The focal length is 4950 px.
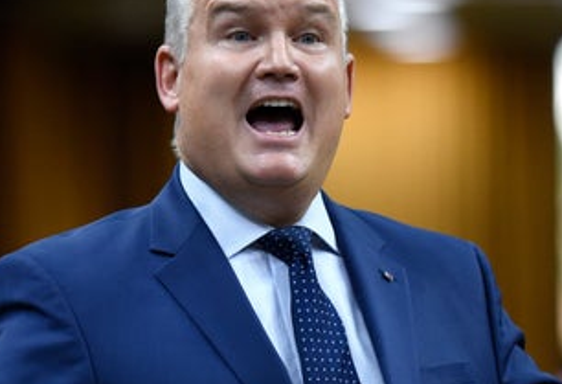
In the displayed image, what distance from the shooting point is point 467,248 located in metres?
6.11

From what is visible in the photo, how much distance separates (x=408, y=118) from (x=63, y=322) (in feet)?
78.1

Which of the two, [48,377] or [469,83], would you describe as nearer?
[48,377]

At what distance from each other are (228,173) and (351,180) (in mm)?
23298

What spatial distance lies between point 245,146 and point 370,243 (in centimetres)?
41

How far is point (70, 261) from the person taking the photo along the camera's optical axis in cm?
551

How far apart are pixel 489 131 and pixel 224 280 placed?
78.5 feet

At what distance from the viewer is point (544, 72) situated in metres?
29.4

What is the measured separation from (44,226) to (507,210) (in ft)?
14.6

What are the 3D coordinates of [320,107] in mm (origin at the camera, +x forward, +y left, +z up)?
(5526, -44, 94)

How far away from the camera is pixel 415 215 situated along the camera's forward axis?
28828 mm

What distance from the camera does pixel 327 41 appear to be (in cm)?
558

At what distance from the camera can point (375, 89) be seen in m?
29.0

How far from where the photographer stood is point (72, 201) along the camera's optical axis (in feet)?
88.4

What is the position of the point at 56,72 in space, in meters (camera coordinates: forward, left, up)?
(26.78, 1.22, 0.65)

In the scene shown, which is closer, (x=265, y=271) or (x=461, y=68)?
(x=265, y=271)

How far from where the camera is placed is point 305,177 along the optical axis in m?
5.53

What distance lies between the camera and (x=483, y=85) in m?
29.4

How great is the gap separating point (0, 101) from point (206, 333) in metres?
19.5

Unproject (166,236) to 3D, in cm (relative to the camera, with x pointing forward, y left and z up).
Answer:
(563, 13, -5)

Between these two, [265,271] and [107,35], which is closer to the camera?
[265,271]
